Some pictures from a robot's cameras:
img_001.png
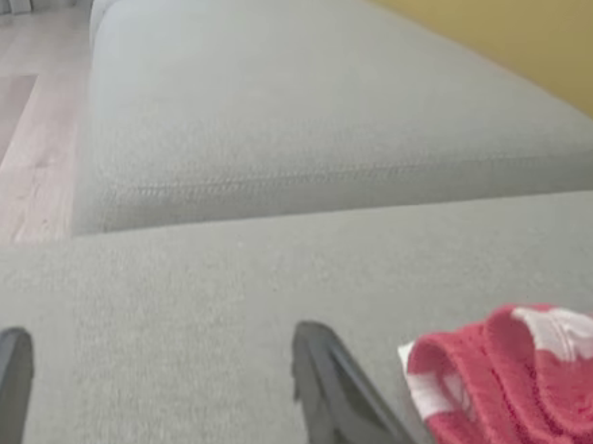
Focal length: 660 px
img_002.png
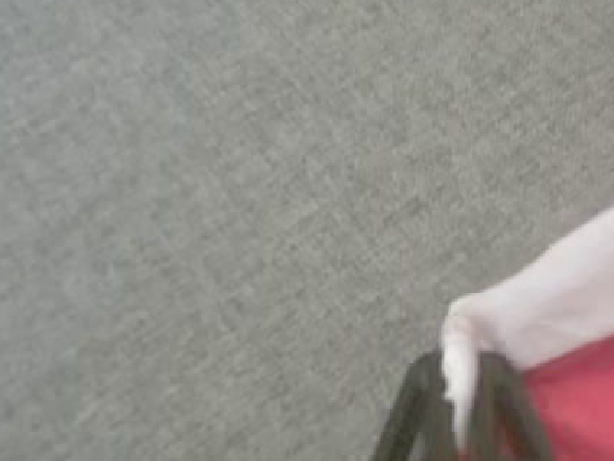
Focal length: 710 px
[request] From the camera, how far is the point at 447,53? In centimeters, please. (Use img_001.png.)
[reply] 95.8cm
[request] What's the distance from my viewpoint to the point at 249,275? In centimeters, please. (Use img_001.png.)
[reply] 39.4cm
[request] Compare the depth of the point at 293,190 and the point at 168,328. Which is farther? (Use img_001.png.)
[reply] the point at 293,190
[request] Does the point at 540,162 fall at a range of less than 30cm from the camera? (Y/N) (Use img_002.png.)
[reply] Y
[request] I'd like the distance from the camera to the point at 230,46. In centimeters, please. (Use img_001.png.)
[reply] 95.9cm
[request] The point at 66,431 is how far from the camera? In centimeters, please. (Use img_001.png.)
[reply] 26.8cm
